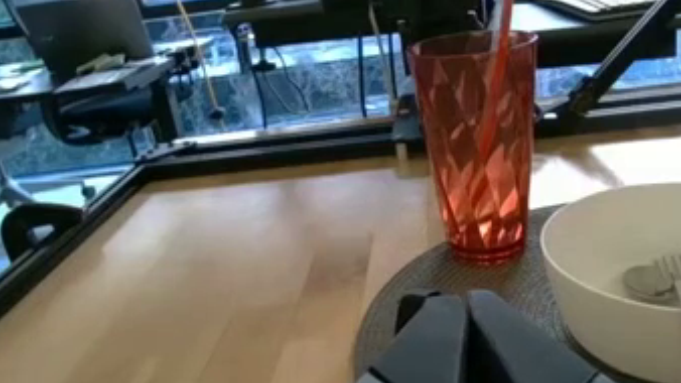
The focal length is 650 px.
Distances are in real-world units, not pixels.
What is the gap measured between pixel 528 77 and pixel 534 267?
132mm

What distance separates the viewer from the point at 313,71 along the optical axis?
2.922m

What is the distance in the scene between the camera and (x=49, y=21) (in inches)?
84.29

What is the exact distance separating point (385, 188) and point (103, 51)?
5.767 feet

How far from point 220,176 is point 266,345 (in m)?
0.373

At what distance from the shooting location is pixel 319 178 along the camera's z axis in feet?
2.320

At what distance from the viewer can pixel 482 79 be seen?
0.420 meters

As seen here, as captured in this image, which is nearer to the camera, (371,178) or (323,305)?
(323,305)

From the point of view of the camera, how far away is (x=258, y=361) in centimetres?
40.8

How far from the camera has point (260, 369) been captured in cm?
39.8

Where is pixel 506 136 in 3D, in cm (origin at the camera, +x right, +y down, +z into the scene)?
(11.3, -3.7, 43.5)

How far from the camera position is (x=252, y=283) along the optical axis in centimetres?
50.6

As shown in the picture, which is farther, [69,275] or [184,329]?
[69,275]

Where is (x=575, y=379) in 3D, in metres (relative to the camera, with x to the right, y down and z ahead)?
(0.026, 0.021, 0.068)

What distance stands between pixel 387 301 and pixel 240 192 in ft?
0.999

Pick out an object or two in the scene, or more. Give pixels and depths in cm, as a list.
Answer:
- red faceted cup (478, 140): 43.5 cm

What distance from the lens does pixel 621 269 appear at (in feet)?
1.345

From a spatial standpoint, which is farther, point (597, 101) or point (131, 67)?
point (131, 67)
